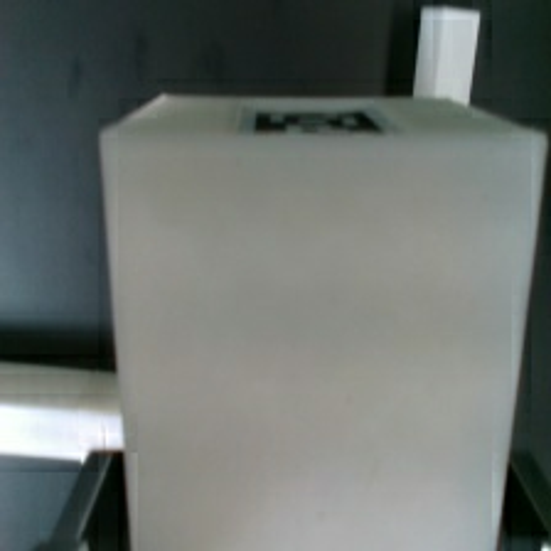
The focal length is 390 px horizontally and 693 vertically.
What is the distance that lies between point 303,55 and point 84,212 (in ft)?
0.48

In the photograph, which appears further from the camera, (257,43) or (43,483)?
(43,483)

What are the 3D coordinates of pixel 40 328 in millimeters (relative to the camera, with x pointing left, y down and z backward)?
(157, 21, -257)

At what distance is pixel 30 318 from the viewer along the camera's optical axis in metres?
0.26

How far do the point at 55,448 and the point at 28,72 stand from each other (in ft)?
0.42

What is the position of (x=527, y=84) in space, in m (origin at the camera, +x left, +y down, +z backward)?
(-0.158, -0.067, -0.247)

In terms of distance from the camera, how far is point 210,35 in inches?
9.05

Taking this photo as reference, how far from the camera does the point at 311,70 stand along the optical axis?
23.7 cm

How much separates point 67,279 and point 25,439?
5.9cm

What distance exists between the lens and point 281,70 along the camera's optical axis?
23.6 cm

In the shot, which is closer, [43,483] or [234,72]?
[234,72]

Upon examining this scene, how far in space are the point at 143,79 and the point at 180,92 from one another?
0.02 metres

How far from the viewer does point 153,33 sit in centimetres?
22.8

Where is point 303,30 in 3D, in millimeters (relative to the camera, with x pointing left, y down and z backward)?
(-15, -81, -232)

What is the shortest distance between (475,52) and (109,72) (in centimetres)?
22.2

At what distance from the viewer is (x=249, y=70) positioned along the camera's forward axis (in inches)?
9.25

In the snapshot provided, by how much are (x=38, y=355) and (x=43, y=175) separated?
0.229ft

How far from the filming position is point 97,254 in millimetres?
250

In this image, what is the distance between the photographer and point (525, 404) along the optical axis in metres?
0.29

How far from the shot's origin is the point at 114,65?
0.754 ft
